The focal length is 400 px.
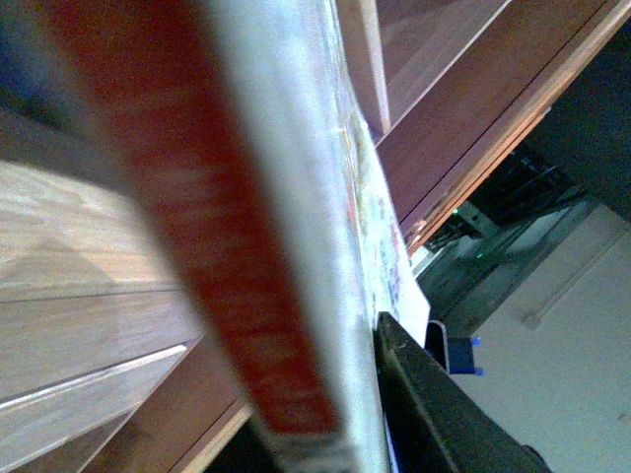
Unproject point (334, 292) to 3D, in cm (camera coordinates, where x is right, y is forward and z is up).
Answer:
(0.3, 6.6, -0.8)

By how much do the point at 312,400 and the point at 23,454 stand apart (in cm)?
62.8

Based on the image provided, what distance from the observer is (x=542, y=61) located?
0.79 meters

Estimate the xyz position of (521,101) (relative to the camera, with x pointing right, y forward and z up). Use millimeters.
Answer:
(420, 796, 286)

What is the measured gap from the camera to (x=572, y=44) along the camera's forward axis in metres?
0.78

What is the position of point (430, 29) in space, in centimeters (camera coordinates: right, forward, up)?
(19.9, 67.3, 36.7)

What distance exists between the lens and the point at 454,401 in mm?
68

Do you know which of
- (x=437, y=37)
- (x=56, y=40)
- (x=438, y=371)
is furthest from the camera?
(x=437, y=37)

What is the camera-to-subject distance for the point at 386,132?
26.49 inches

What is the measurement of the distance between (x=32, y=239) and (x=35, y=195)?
83mm

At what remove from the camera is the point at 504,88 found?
79.8cm

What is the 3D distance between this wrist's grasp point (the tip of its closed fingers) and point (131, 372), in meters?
0.59

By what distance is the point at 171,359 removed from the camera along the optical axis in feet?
2.26

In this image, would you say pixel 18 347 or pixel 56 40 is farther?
pixel 18 347

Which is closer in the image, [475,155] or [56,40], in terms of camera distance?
[56,40]

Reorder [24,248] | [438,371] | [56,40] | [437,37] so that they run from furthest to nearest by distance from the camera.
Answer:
[437,37]
[24,248]
[438,371]
[56,40]

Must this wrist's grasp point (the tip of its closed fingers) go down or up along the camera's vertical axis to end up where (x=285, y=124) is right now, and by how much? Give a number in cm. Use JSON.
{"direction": "up", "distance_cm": 3.9}

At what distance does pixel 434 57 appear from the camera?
2.205ft

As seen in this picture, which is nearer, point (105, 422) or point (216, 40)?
point (216, 40)

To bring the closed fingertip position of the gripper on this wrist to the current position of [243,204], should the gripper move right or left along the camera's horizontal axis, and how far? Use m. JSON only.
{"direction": "left", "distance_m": 0.019}

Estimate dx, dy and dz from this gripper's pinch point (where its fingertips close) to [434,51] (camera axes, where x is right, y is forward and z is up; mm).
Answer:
(196, 570, 349)

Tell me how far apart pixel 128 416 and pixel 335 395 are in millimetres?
840

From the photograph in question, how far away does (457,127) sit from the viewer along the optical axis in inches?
32.01

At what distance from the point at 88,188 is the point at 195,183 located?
0.50 meters

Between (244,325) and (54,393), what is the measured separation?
50.2cm

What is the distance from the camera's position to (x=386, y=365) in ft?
0.26
